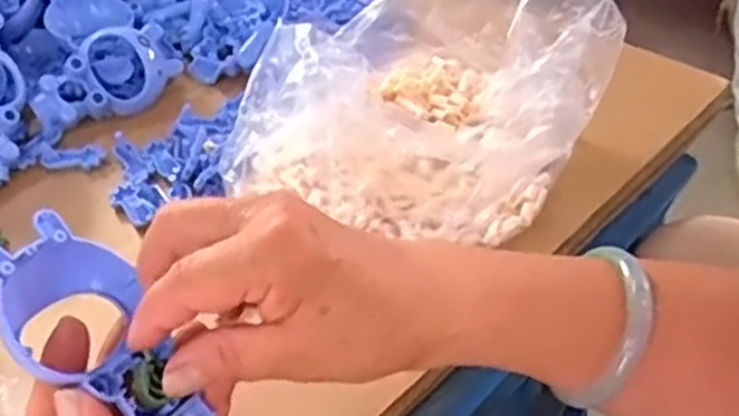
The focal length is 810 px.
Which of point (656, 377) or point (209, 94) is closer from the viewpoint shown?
point (656, 377)

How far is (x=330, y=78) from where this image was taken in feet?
1.41

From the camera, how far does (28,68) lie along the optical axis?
23.47 inches

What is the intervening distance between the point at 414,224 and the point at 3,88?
30.4 cm

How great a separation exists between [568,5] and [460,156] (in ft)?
0.36

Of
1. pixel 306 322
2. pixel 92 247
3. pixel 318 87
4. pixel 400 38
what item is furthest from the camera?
pixel 400 38

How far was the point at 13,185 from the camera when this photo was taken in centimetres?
50.7

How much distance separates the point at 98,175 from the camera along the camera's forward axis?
516 millimetres

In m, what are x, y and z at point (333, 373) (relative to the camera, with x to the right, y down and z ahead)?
(-0.013, 0.060, 0.289)

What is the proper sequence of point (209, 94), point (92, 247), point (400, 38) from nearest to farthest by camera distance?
point (92, 247) < point (400, 38) < point (209, 94)

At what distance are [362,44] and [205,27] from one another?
0.15 m

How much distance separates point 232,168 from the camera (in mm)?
471

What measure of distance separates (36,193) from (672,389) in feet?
1.27

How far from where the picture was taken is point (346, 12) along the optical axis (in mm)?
603

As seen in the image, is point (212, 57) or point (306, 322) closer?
point (306, 322)

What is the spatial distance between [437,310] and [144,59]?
1.114 ft

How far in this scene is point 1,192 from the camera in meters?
0.50

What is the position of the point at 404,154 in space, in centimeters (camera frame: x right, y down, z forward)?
(2.1, -3.3, 49.7)

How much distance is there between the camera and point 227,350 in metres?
0.29

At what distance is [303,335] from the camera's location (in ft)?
0.93

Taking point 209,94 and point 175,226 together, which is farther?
point 209,94

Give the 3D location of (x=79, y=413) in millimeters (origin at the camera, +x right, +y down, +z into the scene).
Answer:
(-103, 73, 282)

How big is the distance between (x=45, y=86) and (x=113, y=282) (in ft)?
0.85
